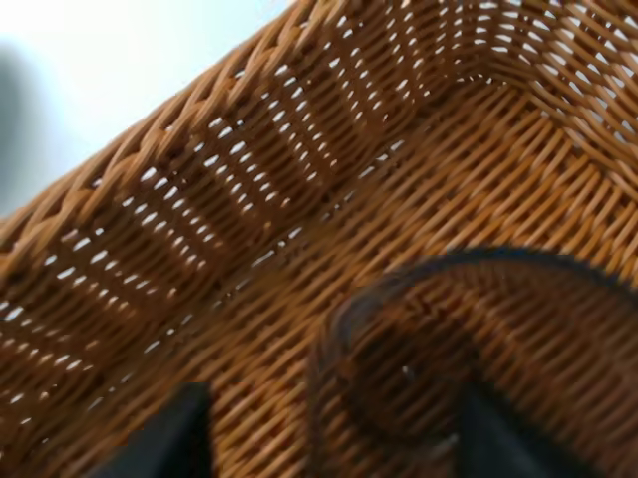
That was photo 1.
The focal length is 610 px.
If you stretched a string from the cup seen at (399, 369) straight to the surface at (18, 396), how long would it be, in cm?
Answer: 13.2 centimeters
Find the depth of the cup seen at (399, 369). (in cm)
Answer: 22.6 centimeters
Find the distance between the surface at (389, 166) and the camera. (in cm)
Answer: 24.5 centimeters
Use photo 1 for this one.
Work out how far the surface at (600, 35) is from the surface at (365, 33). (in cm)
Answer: 8.8 centimeters
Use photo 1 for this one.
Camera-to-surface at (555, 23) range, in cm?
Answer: 22.9 centimeters
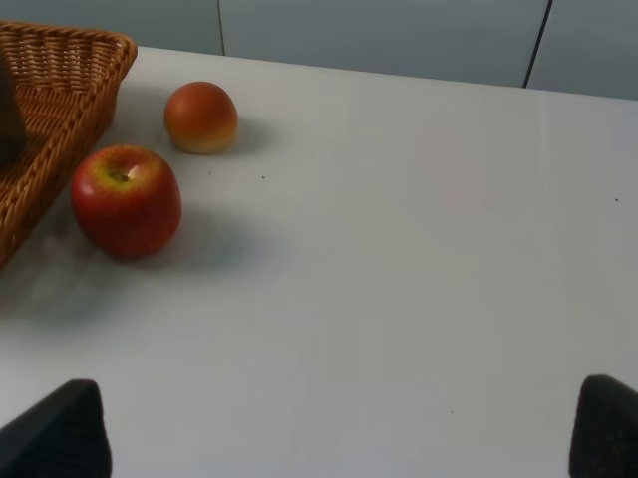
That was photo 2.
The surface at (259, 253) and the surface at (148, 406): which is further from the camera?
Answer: the surface at (259, 253)
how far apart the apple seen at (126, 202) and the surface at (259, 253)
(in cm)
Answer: 11.1 centimeters
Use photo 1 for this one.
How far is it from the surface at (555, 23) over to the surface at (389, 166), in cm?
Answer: 8.1 centimeters
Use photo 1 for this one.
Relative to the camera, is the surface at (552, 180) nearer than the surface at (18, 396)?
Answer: no
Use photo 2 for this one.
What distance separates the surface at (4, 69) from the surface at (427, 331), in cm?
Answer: 41.2 centimeters
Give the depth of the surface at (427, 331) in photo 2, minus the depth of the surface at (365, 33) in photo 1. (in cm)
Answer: 23.8 centimeters
